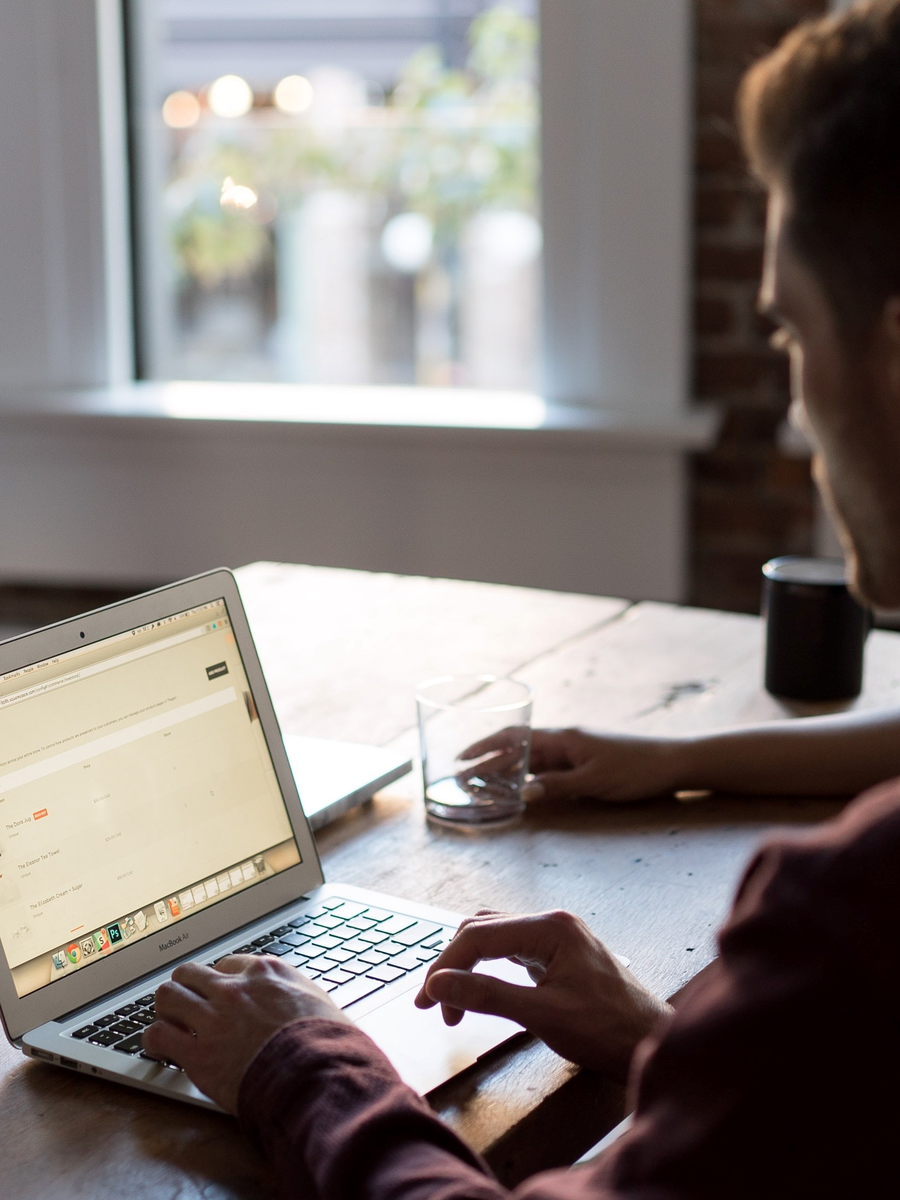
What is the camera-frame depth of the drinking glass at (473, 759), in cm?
154.3
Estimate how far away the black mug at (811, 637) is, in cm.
179.5
